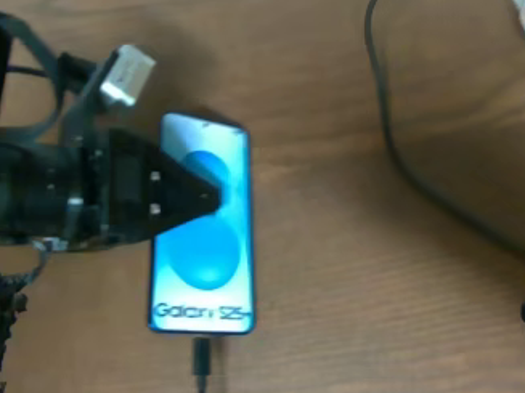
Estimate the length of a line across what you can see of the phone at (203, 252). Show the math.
Real size ≈ 15.2 cm
Edges: (200, 333), (210, 121)
Size in pixels = √((210 - 200)² + (333 - 121)²) = 212 px
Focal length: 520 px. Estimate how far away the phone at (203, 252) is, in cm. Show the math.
Depth = focal length × real size / size in pixels = 520 × 15.2 / 212 = 37.3 cm
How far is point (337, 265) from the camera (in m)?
0.365
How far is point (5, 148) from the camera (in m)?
0.289
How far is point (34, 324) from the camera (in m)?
0.394
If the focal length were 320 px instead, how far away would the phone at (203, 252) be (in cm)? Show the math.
Depth = focal length × real size / size in pixels = 320 × 15.2 / 212 = 22.9 cm
